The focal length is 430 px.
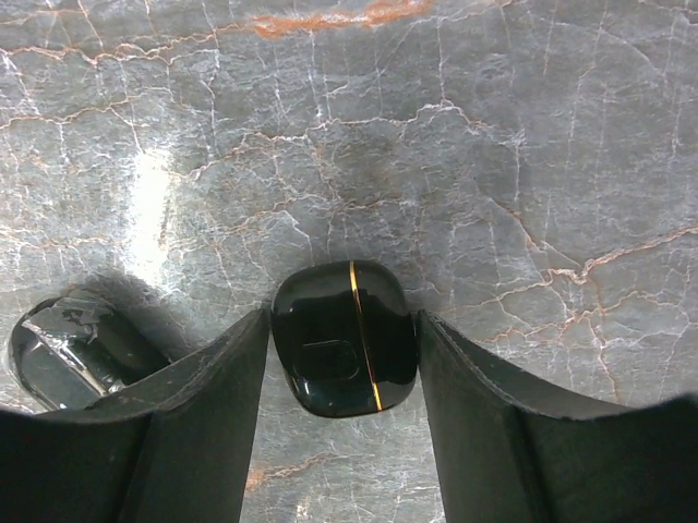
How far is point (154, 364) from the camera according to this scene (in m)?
0.14

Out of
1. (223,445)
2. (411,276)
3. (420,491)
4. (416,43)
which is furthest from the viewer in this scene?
(420,491)

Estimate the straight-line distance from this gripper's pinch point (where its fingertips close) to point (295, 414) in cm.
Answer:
4.5

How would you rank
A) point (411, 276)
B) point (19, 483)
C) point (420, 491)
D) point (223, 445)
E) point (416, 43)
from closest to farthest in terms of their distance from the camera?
point (19, 483) → point (223, 445) → point (416, 43) → point (411, 276) → point (420, 491)

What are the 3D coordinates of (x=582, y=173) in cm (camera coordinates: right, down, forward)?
(7.7, -2.9, 13.9)

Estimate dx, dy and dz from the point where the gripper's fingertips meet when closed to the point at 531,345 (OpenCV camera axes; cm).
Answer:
(7.0, 1.0, 0.8)

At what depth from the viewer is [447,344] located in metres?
0.11

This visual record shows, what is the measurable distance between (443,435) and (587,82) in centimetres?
11.4

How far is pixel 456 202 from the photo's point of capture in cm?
14.1

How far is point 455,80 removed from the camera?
13.0 cm

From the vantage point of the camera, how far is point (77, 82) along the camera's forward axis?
0.13 m

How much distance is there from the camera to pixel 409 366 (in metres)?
0.14

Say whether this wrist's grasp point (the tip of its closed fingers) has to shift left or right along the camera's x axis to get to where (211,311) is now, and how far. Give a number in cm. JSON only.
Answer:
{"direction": "left", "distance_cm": 4.7}

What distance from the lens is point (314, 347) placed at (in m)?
0.13

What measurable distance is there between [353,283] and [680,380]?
5.31 inches

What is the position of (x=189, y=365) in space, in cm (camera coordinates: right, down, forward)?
(-3.6, 2.4, 9.7)

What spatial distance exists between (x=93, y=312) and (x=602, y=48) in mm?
178

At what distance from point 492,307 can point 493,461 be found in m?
0.09

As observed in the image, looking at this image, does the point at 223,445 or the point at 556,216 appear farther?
the point at 556,216

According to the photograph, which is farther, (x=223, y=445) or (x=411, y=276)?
(x=411, y=276)

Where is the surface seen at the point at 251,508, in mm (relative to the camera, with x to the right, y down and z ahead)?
(-40, 104, 178)

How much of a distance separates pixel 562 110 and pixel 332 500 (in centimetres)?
17.1

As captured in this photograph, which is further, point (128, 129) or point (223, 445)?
point (128, 129)

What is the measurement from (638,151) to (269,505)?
192 mm

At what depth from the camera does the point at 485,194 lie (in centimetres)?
14.0

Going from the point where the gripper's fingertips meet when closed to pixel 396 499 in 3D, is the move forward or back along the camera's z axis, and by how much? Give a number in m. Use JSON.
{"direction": "forward", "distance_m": 0.028}

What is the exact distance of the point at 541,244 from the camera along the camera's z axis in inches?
5.73
